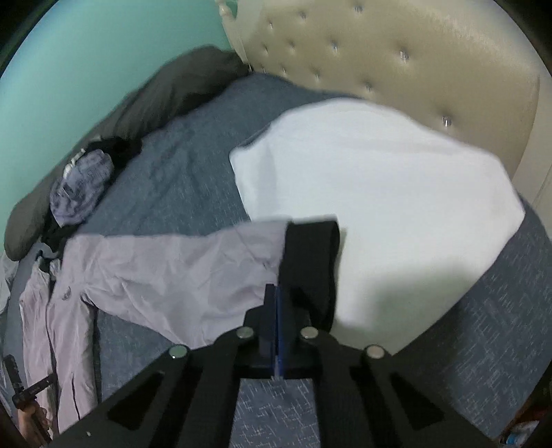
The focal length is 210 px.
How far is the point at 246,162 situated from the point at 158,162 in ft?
1.376

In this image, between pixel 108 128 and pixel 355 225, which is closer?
pixel 355 225

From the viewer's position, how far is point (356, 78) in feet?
1.194

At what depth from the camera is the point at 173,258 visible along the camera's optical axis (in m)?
0.291

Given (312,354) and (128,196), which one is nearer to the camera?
(312,354)

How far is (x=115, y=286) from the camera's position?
0.288 meters

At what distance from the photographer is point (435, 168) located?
5.82 inches

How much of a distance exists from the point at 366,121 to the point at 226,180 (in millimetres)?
273

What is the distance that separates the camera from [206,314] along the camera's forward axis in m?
0.219

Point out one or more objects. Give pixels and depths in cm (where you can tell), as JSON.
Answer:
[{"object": "black cuff", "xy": [310, 261], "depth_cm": 13.8}, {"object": "tufted cream headboard", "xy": [379, 51]}, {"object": "white folded cloth", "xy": [379, 190], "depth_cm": 16.9}]

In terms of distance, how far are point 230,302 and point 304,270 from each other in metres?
0.106

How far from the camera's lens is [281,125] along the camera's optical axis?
327mm

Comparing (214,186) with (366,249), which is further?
(214,186)

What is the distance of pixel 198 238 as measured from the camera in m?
0.296

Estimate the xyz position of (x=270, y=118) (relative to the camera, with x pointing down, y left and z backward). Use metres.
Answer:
(-0.304, 0.007, -0.493)

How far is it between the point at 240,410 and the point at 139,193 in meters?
0.555

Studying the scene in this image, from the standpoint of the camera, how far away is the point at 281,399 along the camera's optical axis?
0.499 feet

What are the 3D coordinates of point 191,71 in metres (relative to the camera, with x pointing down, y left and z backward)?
(-0.719, 0.356, -0.670)
